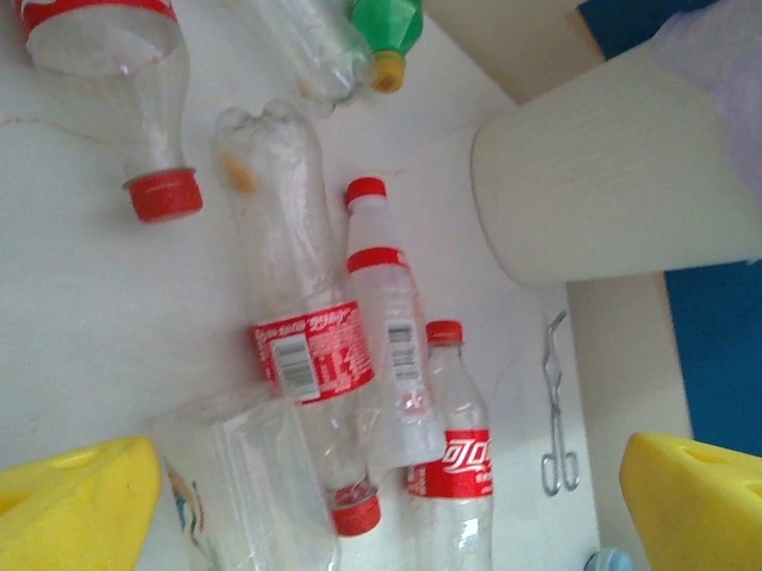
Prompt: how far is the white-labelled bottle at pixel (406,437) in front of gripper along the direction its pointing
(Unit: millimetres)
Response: around 144 millimetres

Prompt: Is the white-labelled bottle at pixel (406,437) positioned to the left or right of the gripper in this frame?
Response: right

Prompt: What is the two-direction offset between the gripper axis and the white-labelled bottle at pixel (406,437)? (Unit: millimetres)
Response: right: 12 millimetres, down: 132 millimetres

